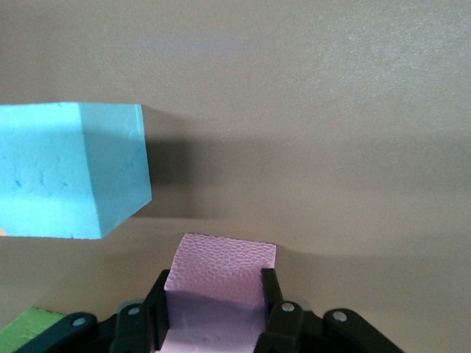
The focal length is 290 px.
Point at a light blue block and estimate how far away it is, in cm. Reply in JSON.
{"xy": [74, 168], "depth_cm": 12.2}
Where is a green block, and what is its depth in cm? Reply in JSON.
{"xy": [34, 320], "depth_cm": 21.1}
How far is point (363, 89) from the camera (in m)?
0.153
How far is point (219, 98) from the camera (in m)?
0.165
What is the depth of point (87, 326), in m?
0.104
